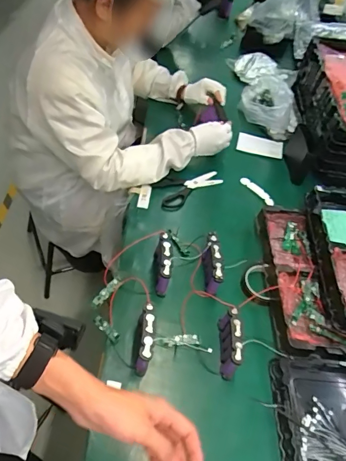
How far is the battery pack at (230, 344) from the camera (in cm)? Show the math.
Edges: (229, 308), (231, 379)
True span ≈ 13.5 cm
Span in the image = √((231 − 229)² + (379 − 308)²) = 71 px
Focal length ≈ 400 px
Depth = focal length × true span ÷ span in the image = 400 × 13.5 ÷ 71 = 76.1 cm
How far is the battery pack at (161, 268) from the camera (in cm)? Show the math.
Edges: (163, 232), (161, 297)
True span ≈ 13.7 cm
Span in the image = √((163 − 161)² + (297 − 232)²) = 65 px
Depth = focal length × true span ÷ span in the image = 400 × 13.7 ÷ 65 = 84.3 cm
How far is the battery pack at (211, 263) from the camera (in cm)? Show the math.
Edges: (210, 232), (214, 295)
True span ≈ 13.4 cm
Span in the image = √((214 − 210)² + (295 − 232)²) = 63 px
Depth = focal length × true span ÷ span in the image = 400 × 13.4 ÷ 63 = 85.1 cm
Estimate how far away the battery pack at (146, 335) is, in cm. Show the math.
Edges: (148, 303), (142, 376)
True span ≈ 13.9 cm
Span in the image = √((148 − 142)² + (376 − 303)²) = 73 px
Depth = focal length × true span ÷ span in the image = 400 × 13.9 ÷ 73 = 76.2 cm
